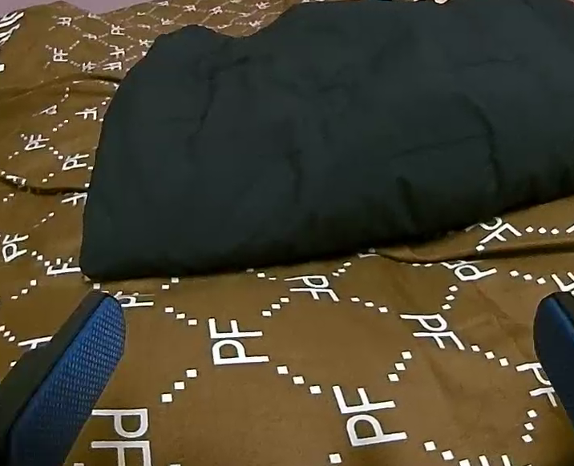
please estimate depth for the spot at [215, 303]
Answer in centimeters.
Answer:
26.8 cm.
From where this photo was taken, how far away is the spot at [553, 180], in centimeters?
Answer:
30.1 cm.
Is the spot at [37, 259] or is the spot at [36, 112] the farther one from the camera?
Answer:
The spot at [36, 112].
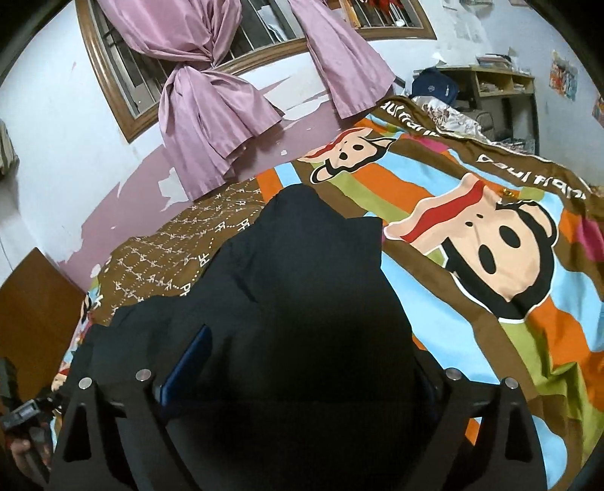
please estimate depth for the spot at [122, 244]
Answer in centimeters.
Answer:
75.3 cm.
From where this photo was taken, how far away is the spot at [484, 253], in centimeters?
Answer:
26.3 cm.
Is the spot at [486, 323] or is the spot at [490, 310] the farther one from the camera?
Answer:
The spot at [490, 310].
